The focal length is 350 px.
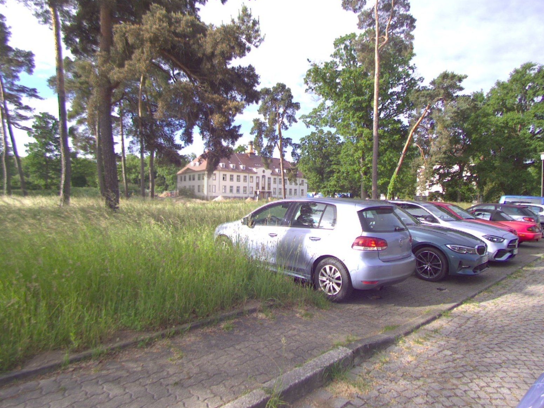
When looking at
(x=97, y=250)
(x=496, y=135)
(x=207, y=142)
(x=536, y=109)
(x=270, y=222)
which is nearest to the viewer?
(x=97, y=250)

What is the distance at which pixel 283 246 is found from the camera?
5566mm

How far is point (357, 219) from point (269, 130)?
61277mm

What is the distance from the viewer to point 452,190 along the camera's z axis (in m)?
69.0

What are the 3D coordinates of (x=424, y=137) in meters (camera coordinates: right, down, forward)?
(23.08, -9.66, 52.12)

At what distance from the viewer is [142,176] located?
36.7 meters

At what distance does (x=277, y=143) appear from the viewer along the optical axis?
206 feet

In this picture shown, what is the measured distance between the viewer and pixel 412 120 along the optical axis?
52.0m

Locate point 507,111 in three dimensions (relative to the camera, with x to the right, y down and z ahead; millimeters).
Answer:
(44040, -16575, 64228)

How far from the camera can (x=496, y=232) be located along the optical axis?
8.32m

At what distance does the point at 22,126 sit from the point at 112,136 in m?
41.0

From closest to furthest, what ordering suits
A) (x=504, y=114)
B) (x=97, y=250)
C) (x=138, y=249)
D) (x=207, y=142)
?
1. (x=97, y=250)
2. (x=138, y=249)
3. (x=207, y=142)
4. (x=504, y=114)

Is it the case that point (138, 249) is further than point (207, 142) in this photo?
No

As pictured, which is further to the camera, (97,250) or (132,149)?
(132,149)

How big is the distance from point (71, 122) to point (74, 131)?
6.46ft

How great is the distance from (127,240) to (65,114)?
50.7 meters

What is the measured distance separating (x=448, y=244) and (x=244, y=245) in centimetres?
382

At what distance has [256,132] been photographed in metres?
61.9

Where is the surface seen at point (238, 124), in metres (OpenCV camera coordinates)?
(-1.00, -2.28, 10.34)

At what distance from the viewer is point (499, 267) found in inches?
316

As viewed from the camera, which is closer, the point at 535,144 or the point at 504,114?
the point at 535,144

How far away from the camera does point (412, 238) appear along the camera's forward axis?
5.59 meters

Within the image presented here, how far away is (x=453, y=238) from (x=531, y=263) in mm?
3943
